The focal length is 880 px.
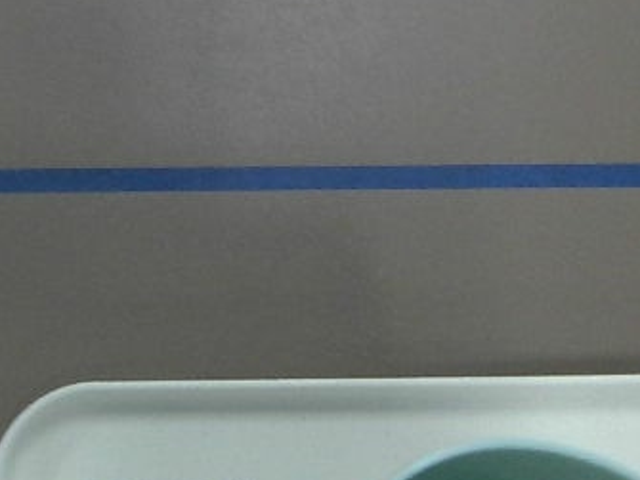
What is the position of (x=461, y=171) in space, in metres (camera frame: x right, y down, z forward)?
(0.056, -0.028, 0.361)

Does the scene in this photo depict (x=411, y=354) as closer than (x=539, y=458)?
No

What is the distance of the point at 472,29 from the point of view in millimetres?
375

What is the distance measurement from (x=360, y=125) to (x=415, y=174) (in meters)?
0.030

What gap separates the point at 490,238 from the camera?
0.357 meters

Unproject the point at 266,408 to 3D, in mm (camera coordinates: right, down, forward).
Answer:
(-20, 62, 331)

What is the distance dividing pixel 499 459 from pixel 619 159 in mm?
215

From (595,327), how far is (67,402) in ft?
0.659

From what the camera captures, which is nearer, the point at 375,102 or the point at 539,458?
the point at 539,458

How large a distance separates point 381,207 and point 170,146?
88mm

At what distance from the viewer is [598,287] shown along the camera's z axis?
1.171ft

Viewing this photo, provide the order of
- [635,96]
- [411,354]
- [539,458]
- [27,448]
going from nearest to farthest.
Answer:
1. [539,458]
2. [27,448]
3. [411,354]
4. [635,96]

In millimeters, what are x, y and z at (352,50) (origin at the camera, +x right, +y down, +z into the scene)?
(14, -79, 368)

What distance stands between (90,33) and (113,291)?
0.110 m

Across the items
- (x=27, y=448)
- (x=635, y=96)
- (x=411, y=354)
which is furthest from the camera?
(x=635, y=96)

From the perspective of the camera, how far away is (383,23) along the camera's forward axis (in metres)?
0.371

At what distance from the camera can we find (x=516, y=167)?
1.194ft

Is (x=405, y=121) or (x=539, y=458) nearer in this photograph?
(x=539, y=458)

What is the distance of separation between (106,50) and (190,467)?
170mm

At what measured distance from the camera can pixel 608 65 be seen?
37.7 cm

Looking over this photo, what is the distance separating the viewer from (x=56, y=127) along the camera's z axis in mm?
348

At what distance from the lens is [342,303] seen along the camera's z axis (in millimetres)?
345

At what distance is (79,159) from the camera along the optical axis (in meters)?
0.346
